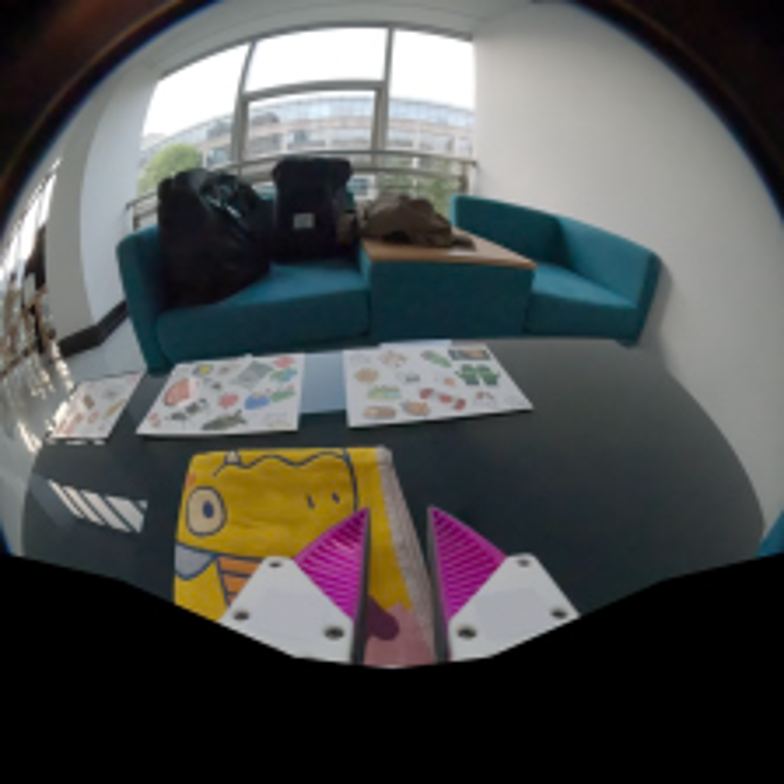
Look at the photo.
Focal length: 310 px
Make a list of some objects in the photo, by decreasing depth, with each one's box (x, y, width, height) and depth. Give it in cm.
- teal sofa: [452, 196, 210, 147]; 105.7 cm
- black backpack: [273, 158, 81, 101]; 88.9 cm
- brown bag: [357, 192, 98, 56]; 71.2 cm
- teal sofa: [116, 228, 255, 143]; 69.6 cm
- black backpack: [158, 168, 115, 136]; 58.9 cm
- white sticker sheet: [343, 343, 189, 84]; 36.4 cm
- white sticker sheet: [136, 354, 168, 84]; 33.4 cm
- yellow cartoon cloth: [175, 448, 259, 217]; 18.9 cm

